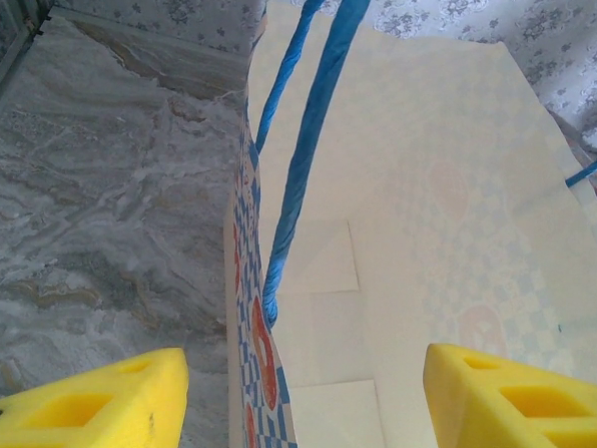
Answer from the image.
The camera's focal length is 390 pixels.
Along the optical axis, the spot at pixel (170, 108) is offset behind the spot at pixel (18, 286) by 128 millimeters.
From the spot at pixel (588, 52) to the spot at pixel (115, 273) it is 672 millimeters.
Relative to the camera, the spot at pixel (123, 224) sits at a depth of 417 millimeters.
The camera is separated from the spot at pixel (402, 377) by 393 millimeters.
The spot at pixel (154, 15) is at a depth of 539 millimeters.
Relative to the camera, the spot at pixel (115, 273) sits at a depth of 395 millimeters.
